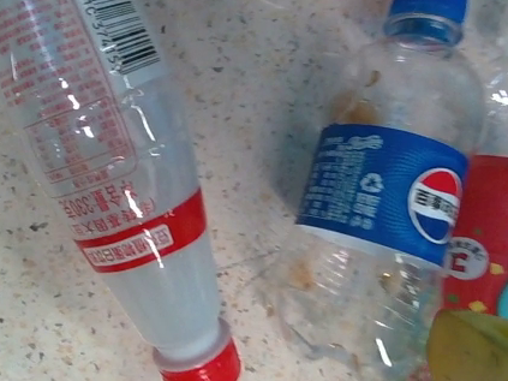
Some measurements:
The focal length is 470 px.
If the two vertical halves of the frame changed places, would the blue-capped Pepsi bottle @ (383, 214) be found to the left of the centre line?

yes

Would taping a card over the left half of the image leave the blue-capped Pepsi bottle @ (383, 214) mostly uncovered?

yes

